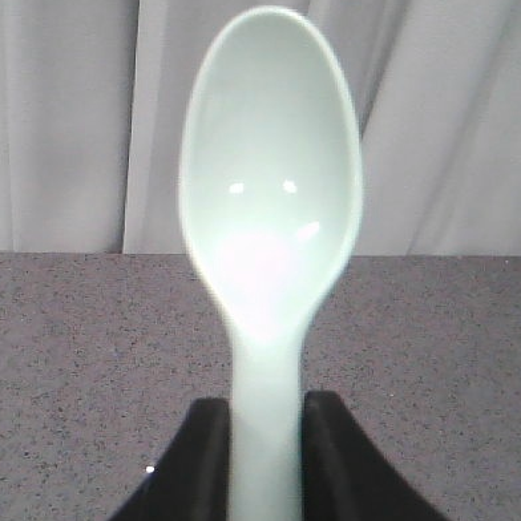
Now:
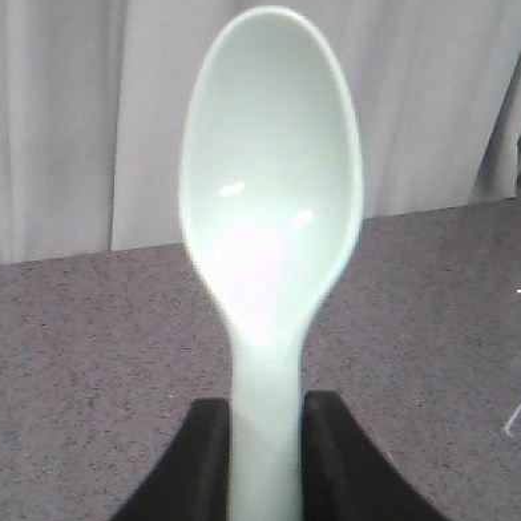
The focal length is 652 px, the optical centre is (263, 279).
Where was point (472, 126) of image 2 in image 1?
out of view
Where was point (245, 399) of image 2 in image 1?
moved
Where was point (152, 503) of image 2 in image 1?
on the gripper
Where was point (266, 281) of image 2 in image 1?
moved
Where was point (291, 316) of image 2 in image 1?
moved
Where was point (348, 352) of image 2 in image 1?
out of view
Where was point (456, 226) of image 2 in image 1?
out of view
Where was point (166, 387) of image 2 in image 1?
[387, 386]
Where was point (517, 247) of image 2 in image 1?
out of view
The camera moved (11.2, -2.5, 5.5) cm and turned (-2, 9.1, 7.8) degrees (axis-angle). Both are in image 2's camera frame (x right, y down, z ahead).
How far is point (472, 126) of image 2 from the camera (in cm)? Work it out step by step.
Match in image 1: out of view, so can't triangulate
Estimated depth ≈ 78.8 cm
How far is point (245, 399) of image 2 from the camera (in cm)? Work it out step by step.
Match in image 1: it moved, so can't triangulate
Estimated depth ≈ 13.1 cm
